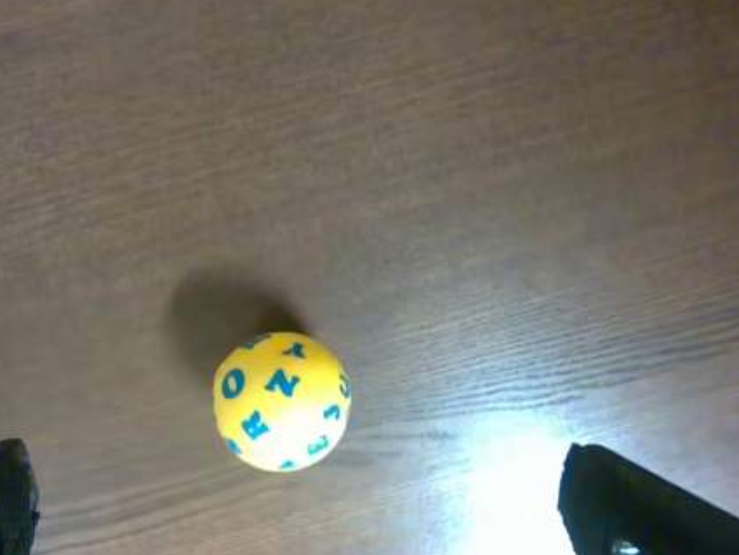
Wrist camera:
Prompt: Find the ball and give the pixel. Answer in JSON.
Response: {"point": [280, 401]}

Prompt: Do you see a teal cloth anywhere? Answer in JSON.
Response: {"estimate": false}

